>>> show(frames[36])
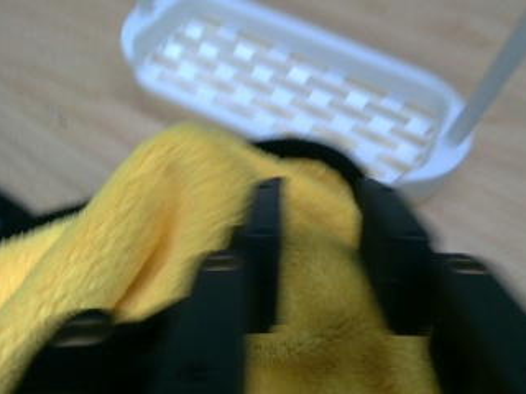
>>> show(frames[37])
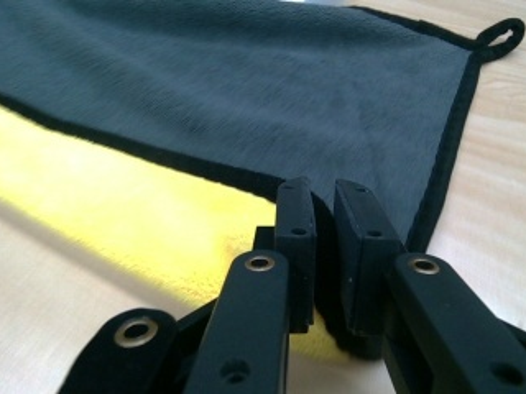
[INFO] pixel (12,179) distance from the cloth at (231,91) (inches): 4.7
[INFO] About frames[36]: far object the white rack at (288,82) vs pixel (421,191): white rack at (288,82)
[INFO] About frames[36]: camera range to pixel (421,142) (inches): 6.1
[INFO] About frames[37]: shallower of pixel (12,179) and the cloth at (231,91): pixel (12,179)
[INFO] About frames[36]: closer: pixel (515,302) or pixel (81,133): pixel (515,302)
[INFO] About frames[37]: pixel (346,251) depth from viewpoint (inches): 3.4
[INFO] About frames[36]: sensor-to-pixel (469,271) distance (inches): 2.5
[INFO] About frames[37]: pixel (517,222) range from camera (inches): 6.4
